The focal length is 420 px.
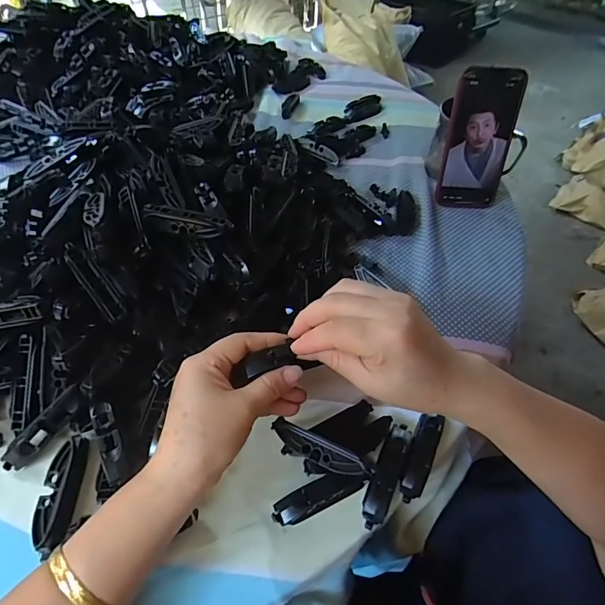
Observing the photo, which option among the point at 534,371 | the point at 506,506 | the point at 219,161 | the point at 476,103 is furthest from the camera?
the point at 534,371

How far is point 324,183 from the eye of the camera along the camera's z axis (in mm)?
497

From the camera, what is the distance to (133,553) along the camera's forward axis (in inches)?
9.01

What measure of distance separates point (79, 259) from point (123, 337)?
77mm

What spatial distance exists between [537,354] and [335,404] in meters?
1.270

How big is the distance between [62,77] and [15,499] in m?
0.648

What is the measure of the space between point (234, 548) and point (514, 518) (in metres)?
0.261

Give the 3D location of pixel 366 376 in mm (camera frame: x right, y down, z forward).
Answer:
(42, 48, 276)

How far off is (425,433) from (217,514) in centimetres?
16.9

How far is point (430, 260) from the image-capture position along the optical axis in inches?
19.01

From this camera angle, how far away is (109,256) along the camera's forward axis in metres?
0.364

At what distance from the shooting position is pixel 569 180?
2.092m

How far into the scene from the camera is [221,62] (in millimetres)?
762

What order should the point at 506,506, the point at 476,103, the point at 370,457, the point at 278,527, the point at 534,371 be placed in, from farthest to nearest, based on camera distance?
1. the point at 534,371
2. the point at 476,103
3. the point at 506,506
4. the point at 370,457
5. the point at 278,527

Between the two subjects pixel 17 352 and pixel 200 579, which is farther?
pixel 17 352

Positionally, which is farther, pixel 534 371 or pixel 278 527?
pixel 534 371

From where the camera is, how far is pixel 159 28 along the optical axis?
0.808m

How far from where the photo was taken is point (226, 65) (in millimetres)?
752

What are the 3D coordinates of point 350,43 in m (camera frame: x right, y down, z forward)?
(0.244, -1.317, 2.145)

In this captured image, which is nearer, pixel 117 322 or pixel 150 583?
pixel 150 583

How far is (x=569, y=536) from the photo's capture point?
0.329 m

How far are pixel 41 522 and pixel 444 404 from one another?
0.281 m

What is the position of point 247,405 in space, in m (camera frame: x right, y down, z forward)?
(-0.035, 0.065, 0.265)
